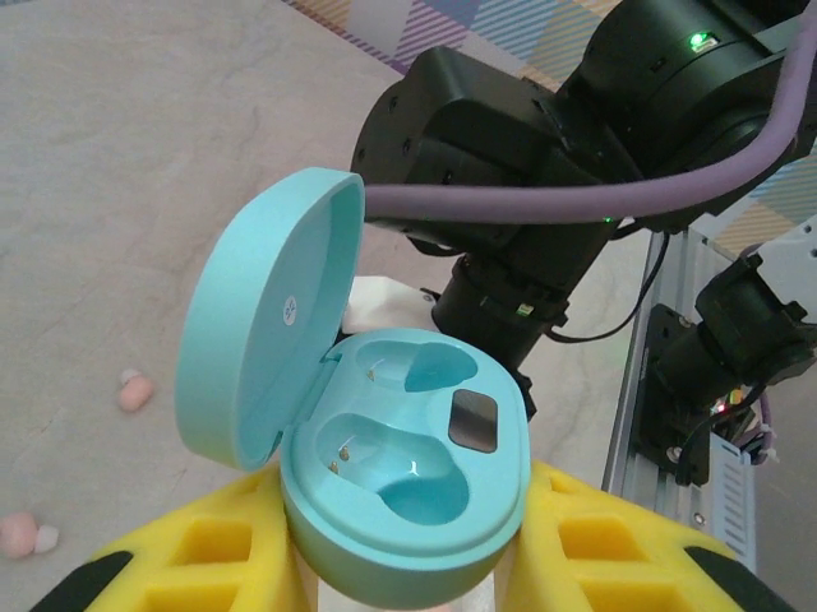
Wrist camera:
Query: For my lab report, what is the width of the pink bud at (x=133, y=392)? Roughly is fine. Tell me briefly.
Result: Close to 18 millimeters.
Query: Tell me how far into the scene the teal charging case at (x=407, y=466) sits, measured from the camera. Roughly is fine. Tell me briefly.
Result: Around 82 millimeters.
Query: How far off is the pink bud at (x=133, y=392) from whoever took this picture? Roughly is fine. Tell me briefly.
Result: Depth: 301 millimeters.
